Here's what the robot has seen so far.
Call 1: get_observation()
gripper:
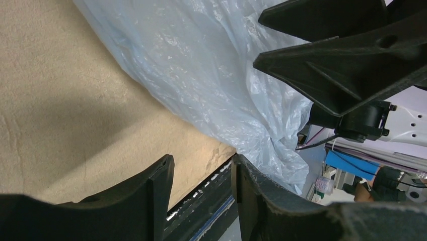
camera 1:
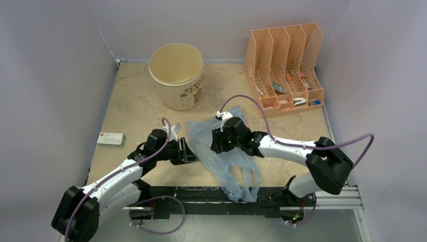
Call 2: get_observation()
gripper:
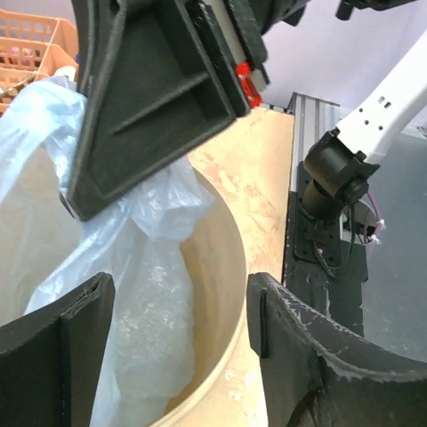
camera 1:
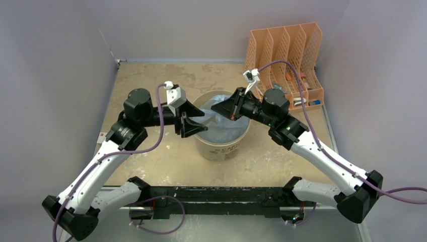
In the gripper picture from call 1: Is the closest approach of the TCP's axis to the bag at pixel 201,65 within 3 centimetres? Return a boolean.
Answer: True
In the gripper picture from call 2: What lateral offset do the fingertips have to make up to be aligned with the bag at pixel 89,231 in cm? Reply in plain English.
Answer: For the fingers to line up with the bag at pixel 89,231, the hand should shift 4.0 centimetres left.
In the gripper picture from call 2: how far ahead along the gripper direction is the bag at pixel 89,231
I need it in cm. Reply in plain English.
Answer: Measured along the approach axis, the fingertips are short of the bag at pixel 89,231 by 2.1 centimetres.
